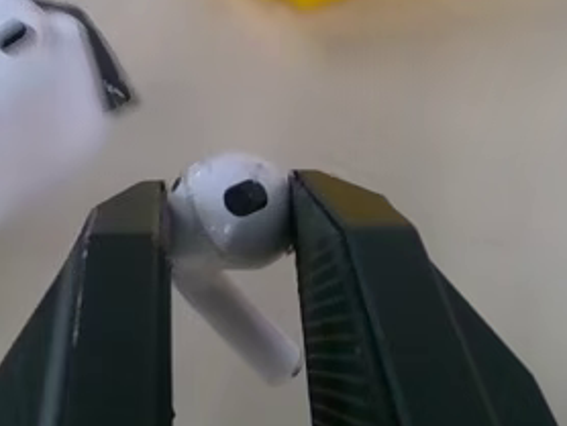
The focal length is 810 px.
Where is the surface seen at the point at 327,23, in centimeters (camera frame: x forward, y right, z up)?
(38.9, 2.1, 9.2)

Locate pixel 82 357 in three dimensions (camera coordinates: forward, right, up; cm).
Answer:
(6.4, -1.6, -1.2)

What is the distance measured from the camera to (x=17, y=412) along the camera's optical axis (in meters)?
0.06

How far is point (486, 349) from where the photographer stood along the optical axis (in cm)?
6.9

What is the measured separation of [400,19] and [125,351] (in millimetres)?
345

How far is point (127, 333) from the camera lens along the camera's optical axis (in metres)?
0.07

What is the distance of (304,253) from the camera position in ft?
0.29

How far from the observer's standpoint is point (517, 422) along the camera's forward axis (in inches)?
2.57

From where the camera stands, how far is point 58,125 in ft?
0.48

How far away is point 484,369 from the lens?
0.222ft

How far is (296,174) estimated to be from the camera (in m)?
0.10

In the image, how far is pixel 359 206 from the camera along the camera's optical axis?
0.09m

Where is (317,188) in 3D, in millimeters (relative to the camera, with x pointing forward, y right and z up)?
(92, 4, 3)
